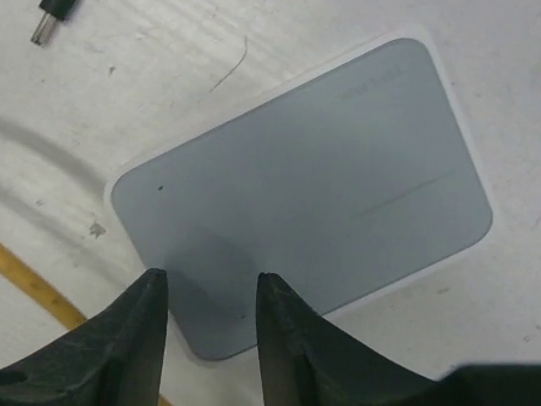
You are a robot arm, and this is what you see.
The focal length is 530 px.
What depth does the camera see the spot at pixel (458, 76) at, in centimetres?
about 17.4 cm
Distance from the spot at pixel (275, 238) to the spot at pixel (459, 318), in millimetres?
about 78 mm
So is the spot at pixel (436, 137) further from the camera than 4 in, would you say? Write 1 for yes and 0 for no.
1
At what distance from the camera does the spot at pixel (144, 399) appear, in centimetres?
about 9.7 cm
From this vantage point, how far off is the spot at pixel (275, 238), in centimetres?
about 15.7 cm
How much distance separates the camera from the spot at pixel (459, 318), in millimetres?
about 189 mm
